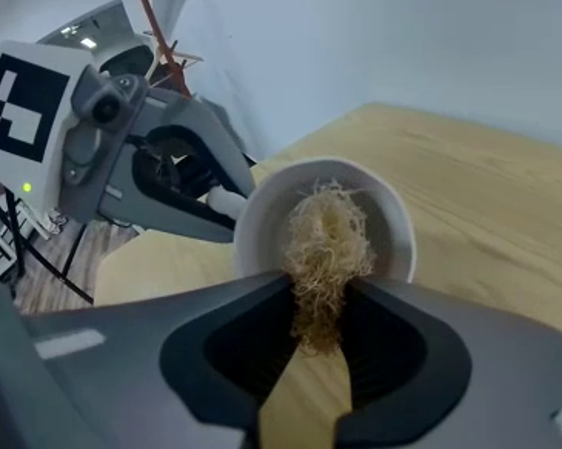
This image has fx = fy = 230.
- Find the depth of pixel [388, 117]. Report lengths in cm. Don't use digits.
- Thirty-six centimetres.
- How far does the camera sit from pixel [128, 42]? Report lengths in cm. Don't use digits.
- Two hundred twelve centimetres.
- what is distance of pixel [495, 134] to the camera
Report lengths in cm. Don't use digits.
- Twenty-four centimetres.
